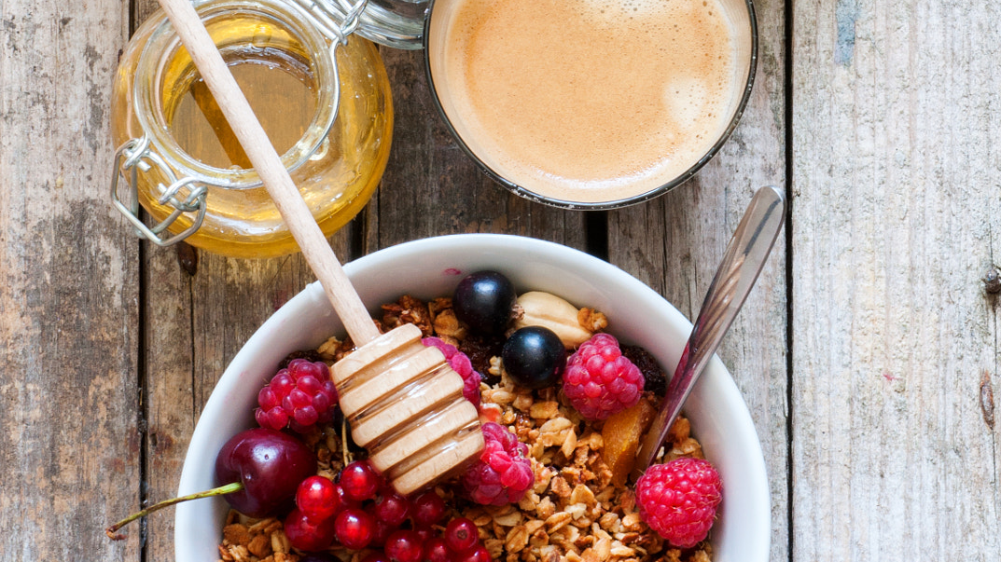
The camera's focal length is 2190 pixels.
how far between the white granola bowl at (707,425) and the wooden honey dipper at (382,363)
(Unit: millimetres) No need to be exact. 86 millimetres
